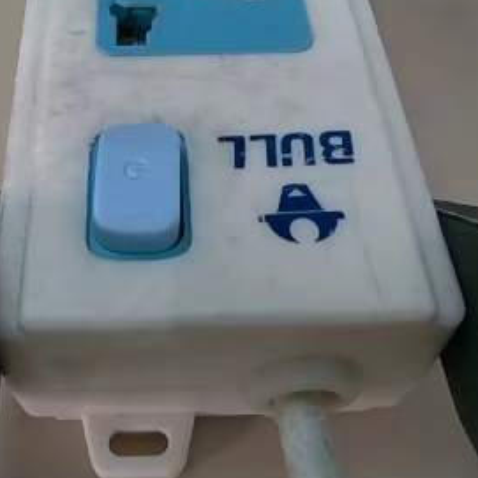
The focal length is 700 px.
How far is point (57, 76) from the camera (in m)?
0.10
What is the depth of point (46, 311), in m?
0.07
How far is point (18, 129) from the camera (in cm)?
9.2
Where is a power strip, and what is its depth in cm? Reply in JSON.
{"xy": [223, 247], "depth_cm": 8.1}
